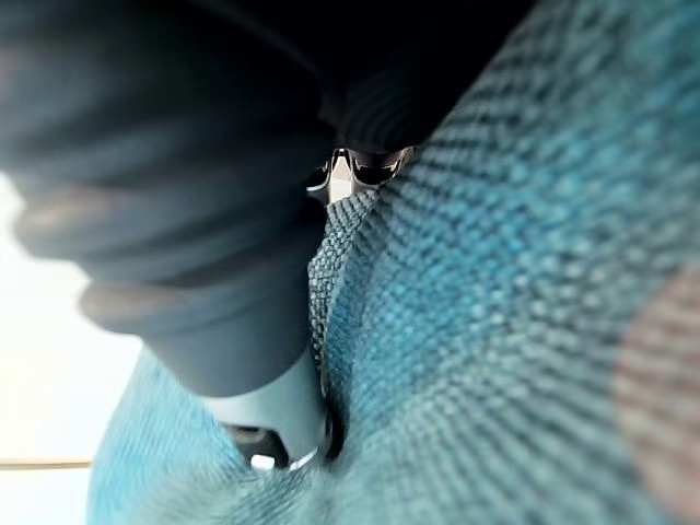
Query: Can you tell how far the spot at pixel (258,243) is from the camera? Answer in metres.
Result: roughly 0.062 m
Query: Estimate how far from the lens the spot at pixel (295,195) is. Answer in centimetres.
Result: roughly 6.4 cm
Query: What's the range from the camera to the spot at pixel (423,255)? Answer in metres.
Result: roughly 0.069 m
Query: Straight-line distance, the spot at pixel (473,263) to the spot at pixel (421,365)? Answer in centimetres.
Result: roughly 2.3 cm
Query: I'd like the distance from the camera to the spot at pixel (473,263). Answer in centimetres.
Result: roughly 5.9 cm
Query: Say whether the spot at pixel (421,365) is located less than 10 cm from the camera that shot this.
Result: yes
